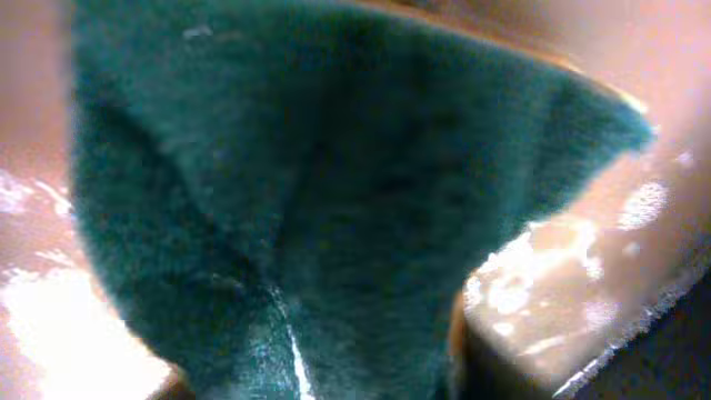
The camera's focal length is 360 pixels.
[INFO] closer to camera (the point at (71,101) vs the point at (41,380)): the point at (71,101)
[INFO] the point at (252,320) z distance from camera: 3.2 inches
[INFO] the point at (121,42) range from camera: 2.5 inches
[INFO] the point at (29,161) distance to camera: 2.9 inches
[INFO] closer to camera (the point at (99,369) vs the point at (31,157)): the point at (31,157)
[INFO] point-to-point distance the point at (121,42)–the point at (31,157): 1.3 inches
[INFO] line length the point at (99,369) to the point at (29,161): 2.6 inches
